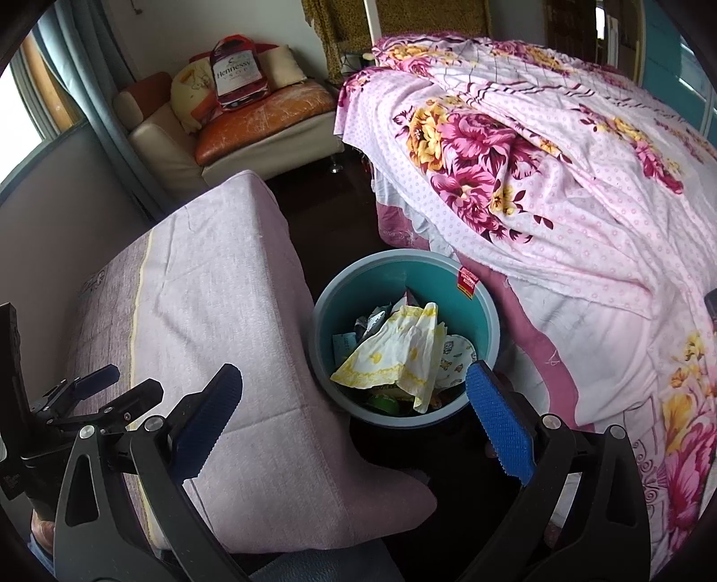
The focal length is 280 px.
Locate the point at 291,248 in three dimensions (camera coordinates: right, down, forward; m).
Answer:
(-0.118, -0.078, 0.509)

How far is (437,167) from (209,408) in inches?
15.04

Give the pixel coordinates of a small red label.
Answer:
(467, 280)

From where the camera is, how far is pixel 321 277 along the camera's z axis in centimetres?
102.4

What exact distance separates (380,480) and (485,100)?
1.870 feet

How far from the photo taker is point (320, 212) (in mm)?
1195

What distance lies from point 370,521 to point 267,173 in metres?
1.242

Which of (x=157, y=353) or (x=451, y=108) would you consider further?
(x=451, y=108)

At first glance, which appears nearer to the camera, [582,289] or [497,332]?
[582,289]

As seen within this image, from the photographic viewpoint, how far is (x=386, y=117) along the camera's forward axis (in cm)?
44.6

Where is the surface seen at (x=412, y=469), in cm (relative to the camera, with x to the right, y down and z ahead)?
(8.5, 26.2, 33.2)

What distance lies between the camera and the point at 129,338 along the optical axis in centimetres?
33.0

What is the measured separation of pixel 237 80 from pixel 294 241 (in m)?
0.883

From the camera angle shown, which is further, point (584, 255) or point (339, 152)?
point (339, 152)

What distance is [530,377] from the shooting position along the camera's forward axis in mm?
312

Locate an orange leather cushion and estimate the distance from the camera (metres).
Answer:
(265, 112), 0.969 metres

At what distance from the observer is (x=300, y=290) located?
1.375ft

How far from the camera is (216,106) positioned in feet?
3.423

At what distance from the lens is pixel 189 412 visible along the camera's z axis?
69 mm
